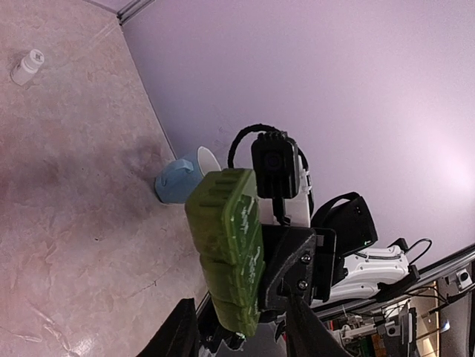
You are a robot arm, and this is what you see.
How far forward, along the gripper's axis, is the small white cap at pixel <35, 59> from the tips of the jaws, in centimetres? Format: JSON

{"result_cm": 22}

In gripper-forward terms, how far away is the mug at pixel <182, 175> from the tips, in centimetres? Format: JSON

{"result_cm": 33}

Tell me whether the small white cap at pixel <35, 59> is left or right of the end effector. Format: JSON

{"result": "left"}

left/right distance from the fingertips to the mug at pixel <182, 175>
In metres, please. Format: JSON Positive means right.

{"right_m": -0.09}

